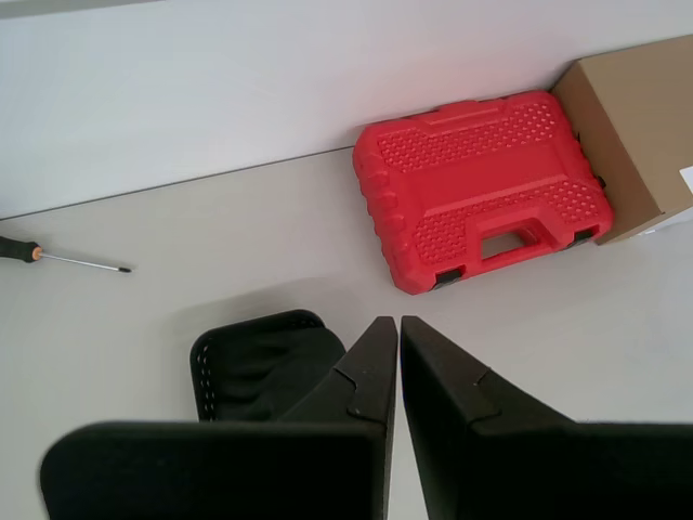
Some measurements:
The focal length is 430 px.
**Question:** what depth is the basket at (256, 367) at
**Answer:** roughly 16.3 inches

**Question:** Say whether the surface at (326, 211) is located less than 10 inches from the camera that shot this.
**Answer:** nope

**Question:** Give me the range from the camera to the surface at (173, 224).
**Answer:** roughly 19.2 inches

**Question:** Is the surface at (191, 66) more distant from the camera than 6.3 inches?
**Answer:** yep

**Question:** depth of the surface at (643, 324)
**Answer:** roughly 20.2 inches

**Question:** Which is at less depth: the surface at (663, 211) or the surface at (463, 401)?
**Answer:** the surface at (463, 401)

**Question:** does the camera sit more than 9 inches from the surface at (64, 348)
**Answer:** yep

